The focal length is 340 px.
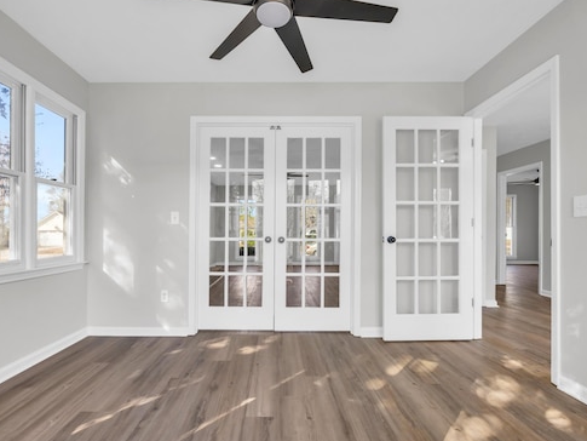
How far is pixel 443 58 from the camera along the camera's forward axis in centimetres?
289

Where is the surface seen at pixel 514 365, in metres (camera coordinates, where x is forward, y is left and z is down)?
(2.60, -1.65, 1.08)

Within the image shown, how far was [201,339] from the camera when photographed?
9.82 feet

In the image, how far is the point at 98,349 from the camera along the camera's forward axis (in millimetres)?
2737

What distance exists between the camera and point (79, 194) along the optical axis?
300 cm

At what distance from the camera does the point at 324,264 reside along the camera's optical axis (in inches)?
131

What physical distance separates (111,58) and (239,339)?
8.72 feet

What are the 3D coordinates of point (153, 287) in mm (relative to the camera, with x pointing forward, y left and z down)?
(3126, 1338, 640)

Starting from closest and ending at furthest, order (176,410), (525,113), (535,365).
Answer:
1. (176,410)
2. (535,365)
3. (525,113)

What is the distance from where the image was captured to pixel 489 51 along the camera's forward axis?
2.80 m

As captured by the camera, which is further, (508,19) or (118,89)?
(118,89)

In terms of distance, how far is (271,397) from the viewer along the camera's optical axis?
6.57 feet

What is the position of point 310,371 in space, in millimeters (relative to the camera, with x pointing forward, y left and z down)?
(2384, -116, 1068)

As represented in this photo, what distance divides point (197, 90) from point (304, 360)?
8.52 ft

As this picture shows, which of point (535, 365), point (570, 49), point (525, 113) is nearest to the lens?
point (570, 49)

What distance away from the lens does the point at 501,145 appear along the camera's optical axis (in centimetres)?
590

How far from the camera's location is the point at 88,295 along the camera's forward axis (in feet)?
10.1

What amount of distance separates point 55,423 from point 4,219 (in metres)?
1.45

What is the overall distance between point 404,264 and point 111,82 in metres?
3.28

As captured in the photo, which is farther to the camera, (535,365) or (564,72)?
(535,365)

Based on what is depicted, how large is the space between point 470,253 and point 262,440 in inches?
97.3

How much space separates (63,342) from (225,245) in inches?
62.5

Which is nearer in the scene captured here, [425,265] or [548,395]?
[548,395]
